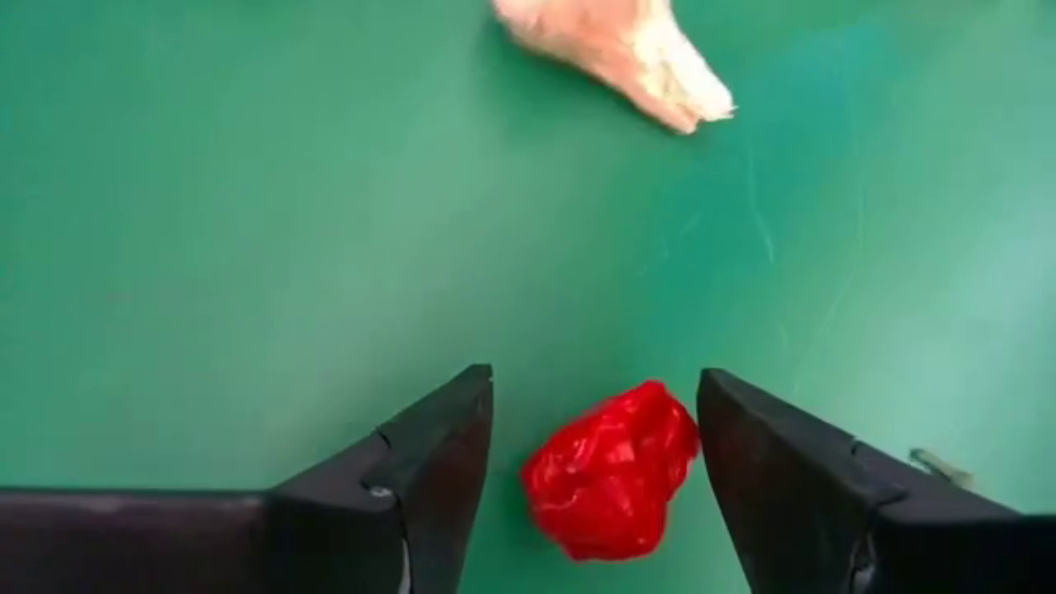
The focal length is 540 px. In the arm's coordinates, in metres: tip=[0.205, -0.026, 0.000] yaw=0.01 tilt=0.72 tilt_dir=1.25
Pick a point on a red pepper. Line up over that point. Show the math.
Red pepper: at (603, 477)
Spot straight below the gripper: (567, 401)
Offset right in the picture ≈ 0.000 m
Offset up in the picture ≈ -0.016 m
Picture right, in the arm's axes = (cos(yaw), sin(yaw)) = (cos(0.01), sin(0.01)) = (1.000, 0.010)
Picture up, in the arm's axes = (-sin(yaw), cos(yaw)) = (-0.010, 1.000)
Move = offset right × picture right + offset up × picture up = 0.000 × (1.000, 0.010) + (-0.016) × (-0.010, 1.000) = (0.000, -0.016) m
Target = tip + move = (0.205, -0.026) + (0.000, -0.016) = (0.205, -0.042) m
Length of the move = √(0.000² + (-0.016)²) = 0.016 m
Lined up before the move (within 0.02 m)? 0.016 < 0.02, so yes
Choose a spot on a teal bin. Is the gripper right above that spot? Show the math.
Teal bin: at (339, 203)
Spot straight below the gripper: (567, 401)
Offset right in the picture ≈ -0.053 m
Offset up in the picture ≈ 0.042 m
Picture right, in the arm's axes = (cos(yaw), sin(yaw)) = (cos(0.01), sin(0.01)) = (1.000, 0.010)
Picture up, in the arm's axes = (-sin(yaw), cos(yaw)) = (-0.010, 1.000)
Move = offset right × picture right + offset up × picture up = -0.053 × (1.000, 0.010) + 0.042 × (-0.010, 1.000) = (-0.053, 0.041) m
Target = tip + move = (0.205, -0.026) + (-0.053, 0.041) = (0.152, 0.015) m
Length of the move = √((-0.053)² + 0.041²) = 0.067 m
Lined up (within 0.02 m)? 0.067 ≥ 0.02, so no
